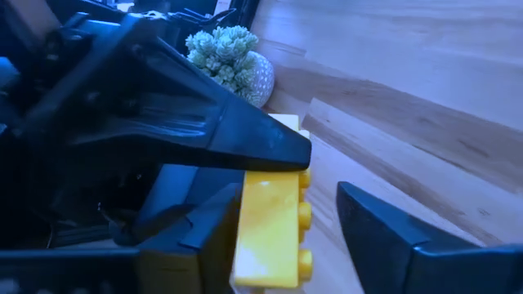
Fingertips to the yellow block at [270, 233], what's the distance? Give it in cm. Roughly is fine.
About 3 cm straight-line.
